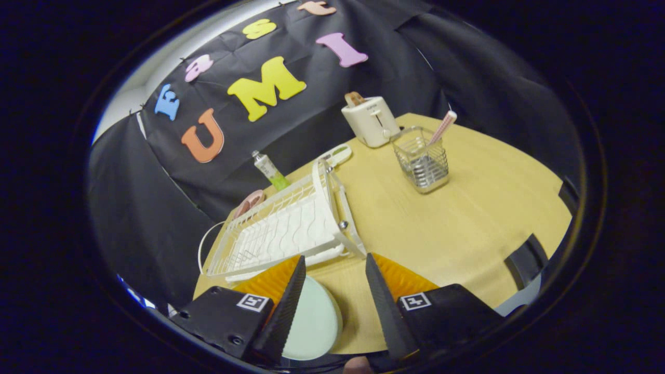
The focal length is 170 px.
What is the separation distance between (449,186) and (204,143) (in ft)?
3.518

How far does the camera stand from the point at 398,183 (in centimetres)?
34.8

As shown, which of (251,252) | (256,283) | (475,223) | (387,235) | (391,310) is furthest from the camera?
(251,252)

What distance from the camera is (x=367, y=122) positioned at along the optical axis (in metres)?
0.464

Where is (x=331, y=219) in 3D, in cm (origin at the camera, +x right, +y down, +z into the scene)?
(-0.7, 3.7, 18.9)

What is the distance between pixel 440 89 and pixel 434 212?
954 mm

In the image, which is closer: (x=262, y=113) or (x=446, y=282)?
(x=446, y=282)

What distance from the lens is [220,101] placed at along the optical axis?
0.570 m

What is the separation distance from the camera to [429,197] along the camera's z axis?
266 mm

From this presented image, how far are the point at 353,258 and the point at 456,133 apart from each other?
513 mm

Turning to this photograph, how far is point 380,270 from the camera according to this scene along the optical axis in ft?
0.355

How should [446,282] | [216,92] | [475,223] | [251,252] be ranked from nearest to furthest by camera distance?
[446,282], [475,223], [251,252], [216,92]

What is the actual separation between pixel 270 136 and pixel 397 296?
83.9cm

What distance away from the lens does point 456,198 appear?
22.7 cm

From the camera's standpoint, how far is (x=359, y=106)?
0.442 metres

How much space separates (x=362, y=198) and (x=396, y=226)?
127 millimetres

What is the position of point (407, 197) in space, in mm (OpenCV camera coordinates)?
(131, 13, 297)

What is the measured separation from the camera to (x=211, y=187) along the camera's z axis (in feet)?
2.637

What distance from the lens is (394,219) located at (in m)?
0.268

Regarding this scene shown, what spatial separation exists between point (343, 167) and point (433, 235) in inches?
16.82

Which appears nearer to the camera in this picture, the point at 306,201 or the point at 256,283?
the point at 256,283

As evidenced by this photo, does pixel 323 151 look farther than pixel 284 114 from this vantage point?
Yes

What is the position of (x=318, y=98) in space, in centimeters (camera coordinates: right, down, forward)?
(-8.7, -49.9, 66.4)
